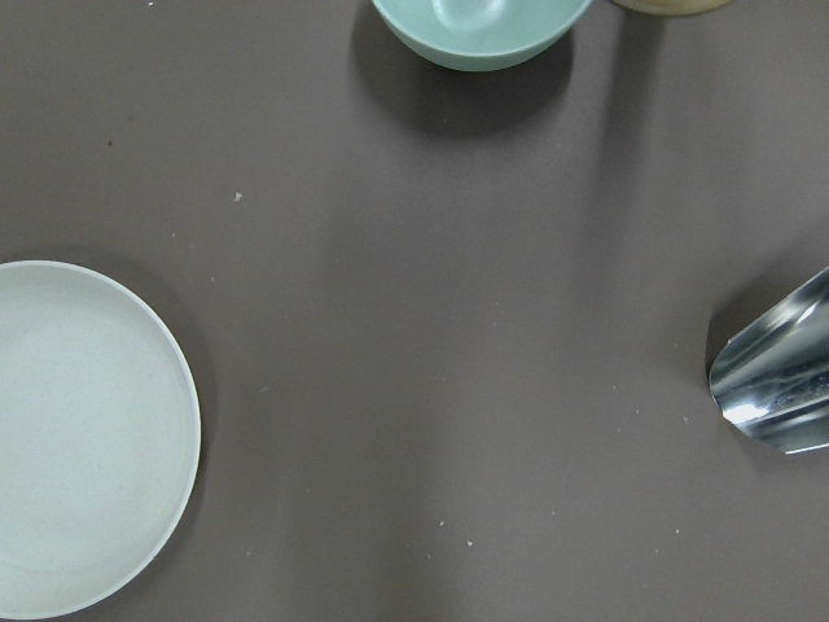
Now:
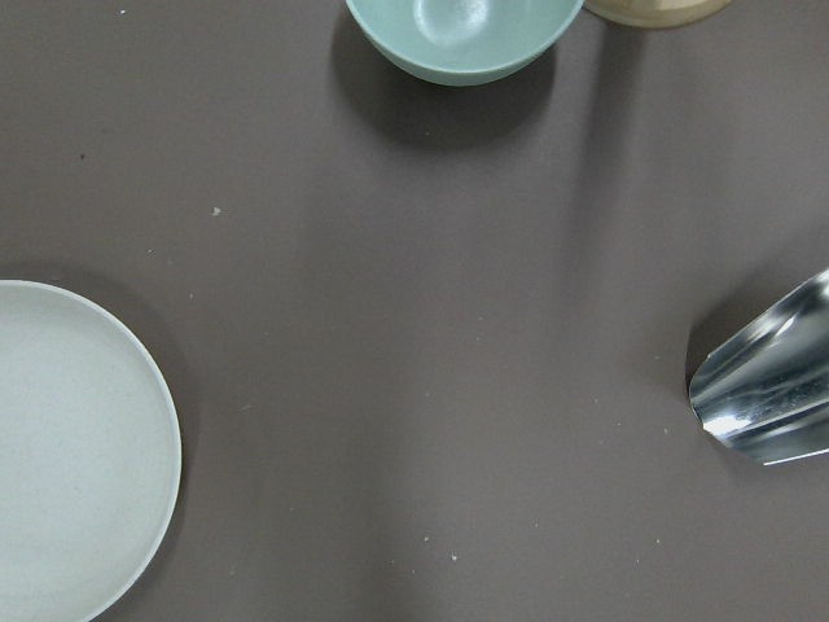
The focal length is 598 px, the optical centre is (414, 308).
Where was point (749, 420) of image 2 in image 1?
[770, 408]
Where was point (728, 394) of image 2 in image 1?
[749, 382]
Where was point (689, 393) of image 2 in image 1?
[709, 380]
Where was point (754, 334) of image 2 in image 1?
[775, 321]
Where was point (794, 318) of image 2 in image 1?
[816, 305]
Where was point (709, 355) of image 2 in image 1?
[729, 341]
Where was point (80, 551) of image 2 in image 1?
[101, 528]
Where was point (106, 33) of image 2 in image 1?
[135, 24]
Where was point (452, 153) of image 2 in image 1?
[471, 140]
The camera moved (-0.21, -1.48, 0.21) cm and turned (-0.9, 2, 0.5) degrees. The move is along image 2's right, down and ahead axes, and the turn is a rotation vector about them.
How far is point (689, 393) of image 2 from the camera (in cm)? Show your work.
Same point in image 1: (709, 380)
Lens distortion: small
With the camera's turn undone = (709, 380) rotated by (0.9, -2, -0.5) degrees = (684, 367)
Disparity in y = 367 - 393 = -26 px
Pixels from centre = 367 - 308 = 59 px
Depth = (focal length × move down - pixels from centre × move ahead) / disparity = (598 × (-1.48) - 59 × 0.21) / (-26) = (-885.04 - 12.39) / (-26) = -897.43 / (-26) = 34.5 cm
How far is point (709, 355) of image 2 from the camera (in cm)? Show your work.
Same point in image 1: (729, 341)
Lens distortion: small
With the camera's turn undone = (729, 341) rotated by (0.9, -2, -0.5) degrees = (703, 328)
Disparity in y = 328 - 355 = -27 px
Pixels from centre = 328 - 308 = 20 px
Depth = (focal length × move down - pixels from centre × move ahead) / disparity = (598 × (-1.48) - 20 × 0.21) / (-27) = (-885.04 - 4.2) / (-27) = -889.24 / (-27) = 32.9 cm
